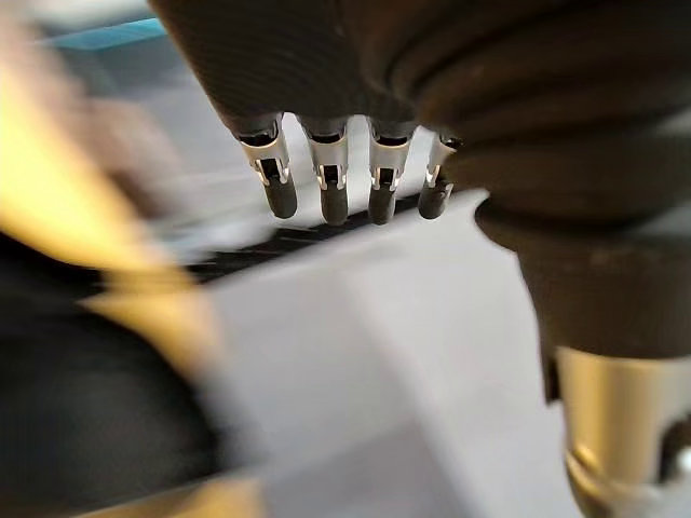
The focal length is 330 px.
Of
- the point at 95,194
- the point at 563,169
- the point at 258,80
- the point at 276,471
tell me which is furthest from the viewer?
the point at 276,471

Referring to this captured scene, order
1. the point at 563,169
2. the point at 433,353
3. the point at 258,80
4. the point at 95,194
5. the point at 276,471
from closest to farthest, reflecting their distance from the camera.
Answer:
the point at 563,169, the point at 258,80, the point at 95,194, the point at 276,471, the point at 433,353

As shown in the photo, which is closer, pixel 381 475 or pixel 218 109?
pixel 218 109

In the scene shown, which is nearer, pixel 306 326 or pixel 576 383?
pixel 576 383

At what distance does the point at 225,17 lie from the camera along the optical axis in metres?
0.06

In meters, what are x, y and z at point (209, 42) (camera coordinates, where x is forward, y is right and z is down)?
(0.060, -0.027, -0.042)

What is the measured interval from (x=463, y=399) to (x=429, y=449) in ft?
0.40

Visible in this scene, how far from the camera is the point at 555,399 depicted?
6.9cm

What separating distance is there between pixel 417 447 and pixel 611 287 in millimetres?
663

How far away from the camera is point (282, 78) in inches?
2.70

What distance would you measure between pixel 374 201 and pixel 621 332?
0.384 feet

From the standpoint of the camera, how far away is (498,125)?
0.172 ft

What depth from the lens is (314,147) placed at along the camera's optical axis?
118mm

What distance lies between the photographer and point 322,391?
666mm

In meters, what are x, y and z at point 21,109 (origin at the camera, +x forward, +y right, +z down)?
(0.209, -0.219, -0.104)

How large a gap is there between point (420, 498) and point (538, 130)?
2.219 ft

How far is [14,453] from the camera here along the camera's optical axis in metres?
0.15

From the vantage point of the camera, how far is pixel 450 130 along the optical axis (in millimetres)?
61

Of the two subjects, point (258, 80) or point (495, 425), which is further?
point (495, 425)

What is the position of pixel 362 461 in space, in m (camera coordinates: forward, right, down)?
(0.599, 0.009, 0.352)

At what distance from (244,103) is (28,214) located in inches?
8.12

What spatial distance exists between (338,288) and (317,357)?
0.18m

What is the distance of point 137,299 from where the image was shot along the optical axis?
261 millimetres
